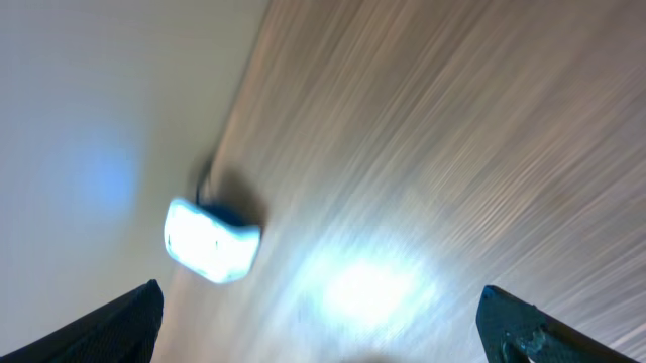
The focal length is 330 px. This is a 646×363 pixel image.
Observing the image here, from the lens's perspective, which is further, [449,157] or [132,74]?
[132,74]

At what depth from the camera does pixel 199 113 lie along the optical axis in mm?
475

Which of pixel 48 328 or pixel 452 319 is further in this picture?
pixel 48 328

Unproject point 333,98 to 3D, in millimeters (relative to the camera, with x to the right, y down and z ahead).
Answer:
(17, -101, 402)

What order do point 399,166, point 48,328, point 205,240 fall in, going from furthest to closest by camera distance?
point 48,328 → point 205,240 → point 399,166

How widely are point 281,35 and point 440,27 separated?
0.209 m

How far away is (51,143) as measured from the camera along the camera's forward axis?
0.351 metres

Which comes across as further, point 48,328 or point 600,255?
point 48,328

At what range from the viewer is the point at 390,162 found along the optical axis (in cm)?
37.2

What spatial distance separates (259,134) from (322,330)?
29.5 cm

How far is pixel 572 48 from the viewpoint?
0.873 feet

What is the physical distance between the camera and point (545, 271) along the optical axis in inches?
11.73

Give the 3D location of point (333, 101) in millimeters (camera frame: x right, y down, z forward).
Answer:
(17, -97, 403)

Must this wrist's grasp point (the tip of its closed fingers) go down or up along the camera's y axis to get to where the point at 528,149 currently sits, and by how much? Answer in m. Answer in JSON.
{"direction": "up", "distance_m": 0.062}

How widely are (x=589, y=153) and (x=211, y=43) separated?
16.61 inches

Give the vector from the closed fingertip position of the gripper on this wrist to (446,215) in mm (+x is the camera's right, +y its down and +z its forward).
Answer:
(133, 2, 248)

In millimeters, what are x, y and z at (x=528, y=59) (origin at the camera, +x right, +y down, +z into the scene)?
(183, -106, 285)

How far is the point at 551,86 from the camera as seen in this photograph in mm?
278

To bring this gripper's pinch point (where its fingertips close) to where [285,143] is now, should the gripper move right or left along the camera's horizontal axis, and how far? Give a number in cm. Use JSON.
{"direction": "left", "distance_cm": 4.8}

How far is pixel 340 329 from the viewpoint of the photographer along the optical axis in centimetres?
44.4

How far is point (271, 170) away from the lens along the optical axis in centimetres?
47.8

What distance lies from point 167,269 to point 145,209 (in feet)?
0.649

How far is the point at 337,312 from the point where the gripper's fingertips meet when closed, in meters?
0.377

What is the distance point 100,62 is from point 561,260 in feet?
1.599

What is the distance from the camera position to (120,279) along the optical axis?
0.573m

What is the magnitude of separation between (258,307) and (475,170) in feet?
1.302

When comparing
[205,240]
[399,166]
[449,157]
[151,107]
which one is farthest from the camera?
[205,240]
